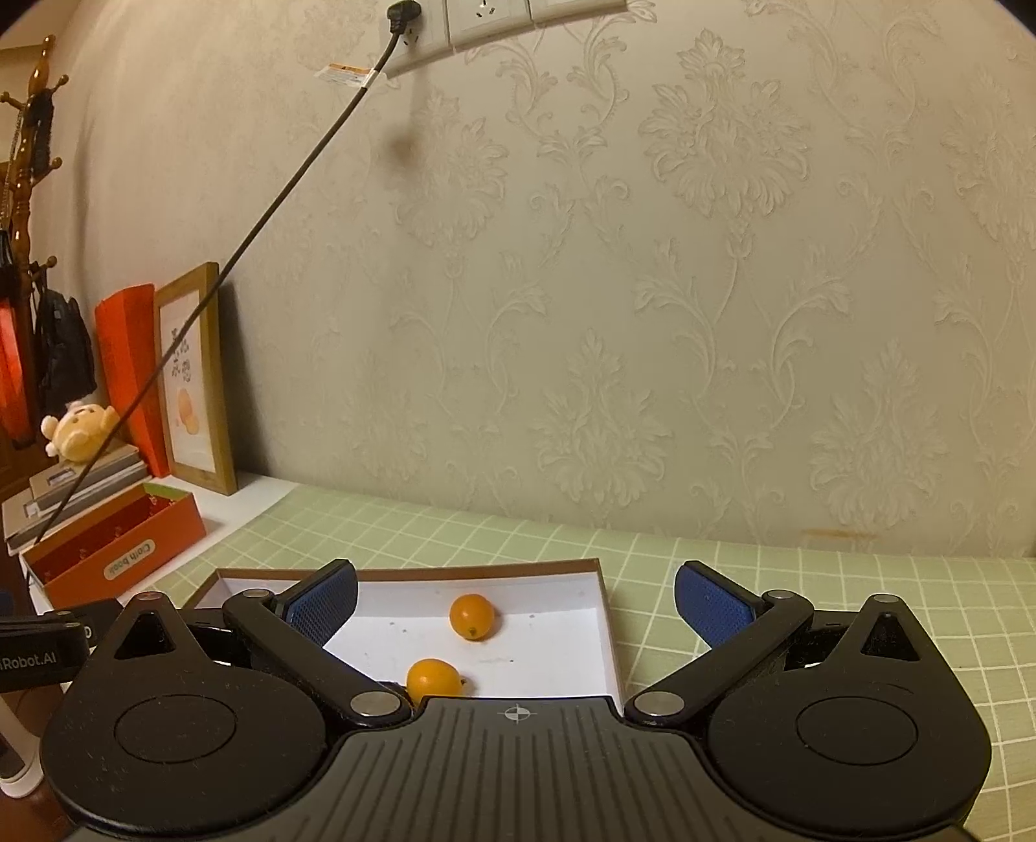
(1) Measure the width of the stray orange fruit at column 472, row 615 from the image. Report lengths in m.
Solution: 0.033
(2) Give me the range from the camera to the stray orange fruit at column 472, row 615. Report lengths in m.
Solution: 0.322
